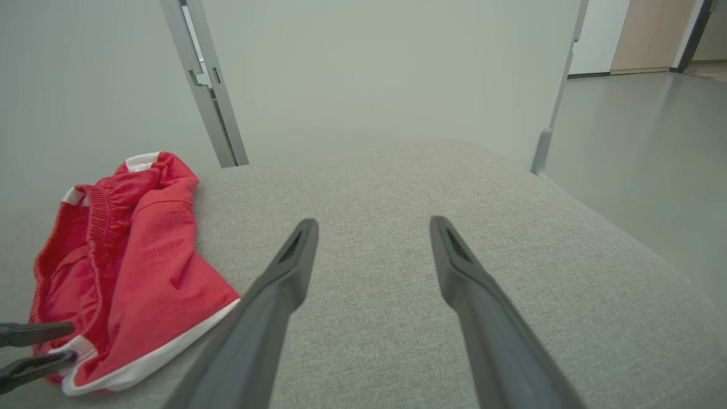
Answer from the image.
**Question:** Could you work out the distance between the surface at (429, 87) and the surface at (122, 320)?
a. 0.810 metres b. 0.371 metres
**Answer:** a. 0.810 metres

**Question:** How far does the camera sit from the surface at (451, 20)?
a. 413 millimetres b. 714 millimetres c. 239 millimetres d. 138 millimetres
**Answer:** b. 714 millimetres

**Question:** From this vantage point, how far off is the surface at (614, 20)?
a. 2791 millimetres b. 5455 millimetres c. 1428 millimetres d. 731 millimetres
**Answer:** a. 2791 millimetres

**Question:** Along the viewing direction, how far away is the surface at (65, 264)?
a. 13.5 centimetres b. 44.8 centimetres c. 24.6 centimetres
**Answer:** c. 24.6 centimetres

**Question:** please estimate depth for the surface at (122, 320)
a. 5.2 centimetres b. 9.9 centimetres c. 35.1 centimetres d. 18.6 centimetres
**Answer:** d. 18.6 centimetres

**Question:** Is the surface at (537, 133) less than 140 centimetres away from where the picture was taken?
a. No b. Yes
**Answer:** b. Yes

